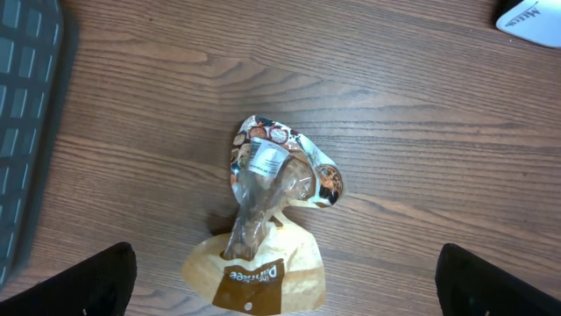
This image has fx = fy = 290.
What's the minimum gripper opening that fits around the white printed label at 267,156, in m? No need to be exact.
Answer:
0.03m
